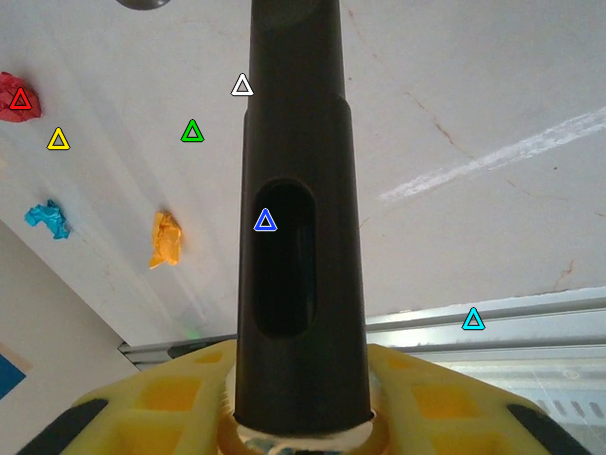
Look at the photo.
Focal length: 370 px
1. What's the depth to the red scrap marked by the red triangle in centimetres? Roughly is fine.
Around 33 cm.
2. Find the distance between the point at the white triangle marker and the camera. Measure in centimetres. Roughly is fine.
I'd estimate 23 cm.
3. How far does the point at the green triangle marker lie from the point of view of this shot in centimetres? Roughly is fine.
Looks like 28 cm.
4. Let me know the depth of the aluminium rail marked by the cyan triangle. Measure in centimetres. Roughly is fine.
The camera is 26 cm from the aluminium rail marked by the cyan triangle.
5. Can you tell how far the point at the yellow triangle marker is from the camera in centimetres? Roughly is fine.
About 37 cm from the camera.
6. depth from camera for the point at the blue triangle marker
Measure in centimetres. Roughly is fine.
Looks like 7 cm.
